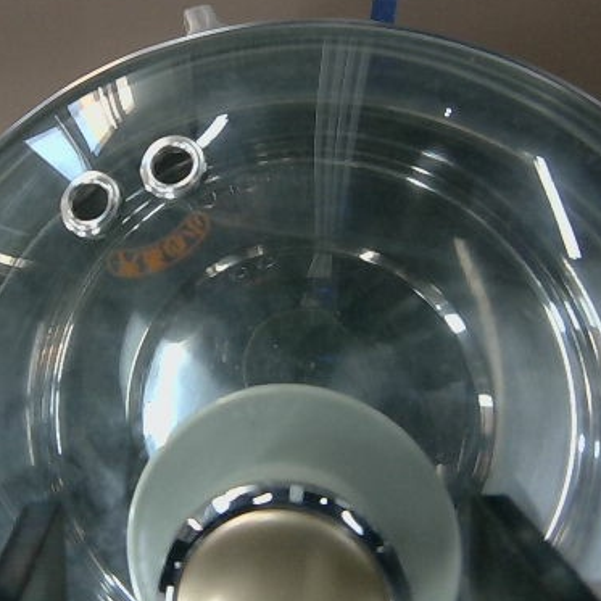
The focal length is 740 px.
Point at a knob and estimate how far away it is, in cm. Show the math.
Position in the image: (287, 590)
Opposite edges: (182, 570), (382, 570)
Size in pixels = 382 − 182 = 200 px
Actual size ≈ 3.4 cm
Distance = focal length × actual size / size in pixels = 740 × 3.4 / 200 = 12.6 cm
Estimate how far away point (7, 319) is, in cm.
22.0
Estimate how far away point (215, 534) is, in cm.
12.9
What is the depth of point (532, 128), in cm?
18.6
